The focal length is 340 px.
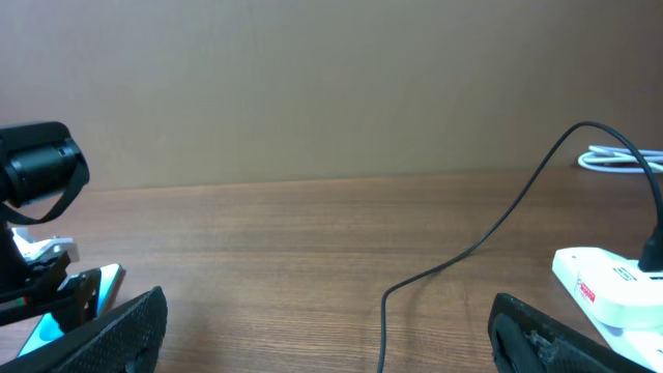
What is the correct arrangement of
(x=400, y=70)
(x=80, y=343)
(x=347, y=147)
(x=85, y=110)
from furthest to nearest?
1. (x=85, y=110)
2. (x=347, y=147)
3. (x=400, y=70)
4. (x=80, y=343)

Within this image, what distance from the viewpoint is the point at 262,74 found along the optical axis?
0.576m

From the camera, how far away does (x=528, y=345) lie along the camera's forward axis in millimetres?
77

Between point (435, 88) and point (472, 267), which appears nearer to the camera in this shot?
point (472, 267)

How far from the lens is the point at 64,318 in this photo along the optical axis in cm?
28.2

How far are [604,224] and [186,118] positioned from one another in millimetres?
670

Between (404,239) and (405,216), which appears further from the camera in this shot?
(405,216)

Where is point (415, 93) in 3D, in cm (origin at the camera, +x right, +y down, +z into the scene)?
(14.4, -15.1, 55.2)

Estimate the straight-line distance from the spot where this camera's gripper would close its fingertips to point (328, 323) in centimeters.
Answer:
25.0

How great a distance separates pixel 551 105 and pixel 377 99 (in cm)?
27.3

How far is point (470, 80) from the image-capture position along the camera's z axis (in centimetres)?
53.0

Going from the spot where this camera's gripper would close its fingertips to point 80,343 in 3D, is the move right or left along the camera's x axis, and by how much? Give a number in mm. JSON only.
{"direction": "left", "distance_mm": 47}

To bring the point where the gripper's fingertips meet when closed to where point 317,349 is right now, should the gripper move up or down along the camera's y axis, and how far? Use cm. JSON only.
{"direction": "down", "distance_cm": 11.2}

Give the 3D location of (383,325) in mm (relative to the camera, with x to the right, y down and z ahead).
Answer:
(52, 131, 313)

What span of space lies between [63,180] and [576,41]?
0.661 m

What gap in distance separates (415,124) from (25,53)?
0.731 metres

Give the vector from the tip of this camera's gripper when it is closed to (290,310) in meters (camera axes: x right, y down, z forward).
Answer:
(-0.039, 0.094, 0.251)

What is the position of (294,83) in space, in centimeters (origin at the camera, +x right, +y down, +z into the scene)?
(-5.7, -17.4, 57.5)

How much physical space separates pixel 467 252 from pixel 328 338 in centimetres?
19.4

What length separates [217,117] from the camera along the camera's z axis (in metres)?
0.624

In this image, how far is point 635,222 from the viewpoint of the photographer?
1.328ft

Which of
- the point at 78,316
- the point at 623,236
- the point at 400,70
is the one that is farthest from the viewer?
the point at 400,70

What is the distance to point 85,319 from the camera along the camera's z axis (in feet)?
0.977

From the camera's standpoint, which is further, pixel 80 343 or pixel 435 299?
pixel 435 299

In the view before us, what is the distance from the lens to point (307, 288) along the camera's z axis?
1.225 feet

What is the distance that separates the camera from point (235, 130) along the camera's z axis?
62.9 cm

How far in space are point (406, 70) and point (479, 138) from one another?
0.169m
